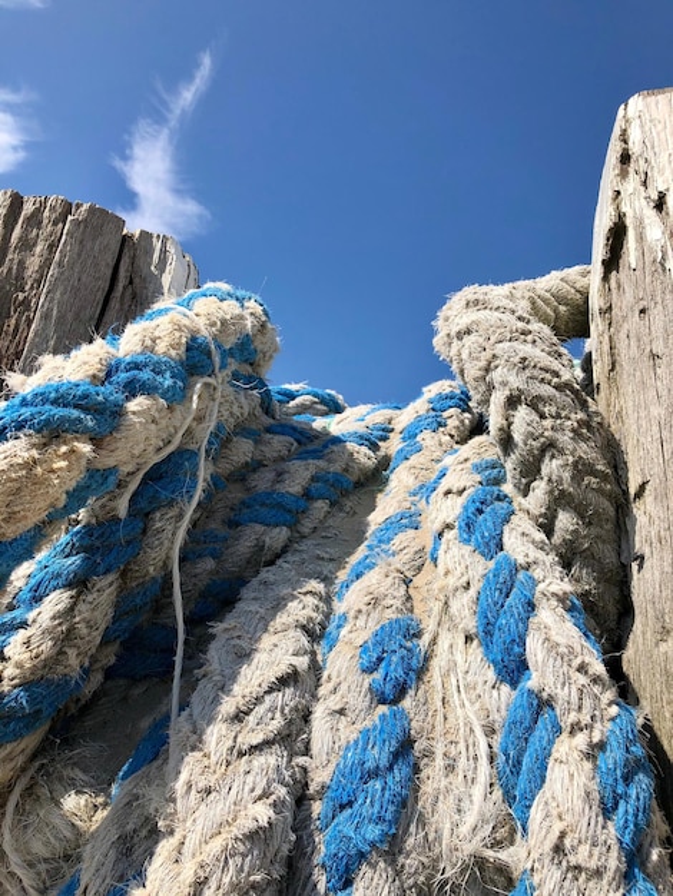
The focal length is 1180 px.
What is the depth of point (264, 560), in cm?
102.8
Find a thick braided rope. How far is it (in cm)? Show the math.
Pixel: (236, 737)
Opposite edges: (172, 892), (370, 445)
Span in the image = √((370 − 172)² + (892 − 445)²) = 489 px
Physical span ≈ 32.0 cm
Distance = focal length × physical span ÷ span in the image = 1180 × 32.0 ÷ 489 = 77.2 cm
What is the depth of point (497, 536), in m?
0.886
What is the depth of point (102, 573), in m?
0.880
